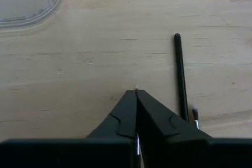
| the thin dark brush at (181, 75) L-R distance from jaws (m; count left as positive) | -0.027 |
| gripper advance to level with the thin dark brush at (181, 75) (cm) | 0.7 |
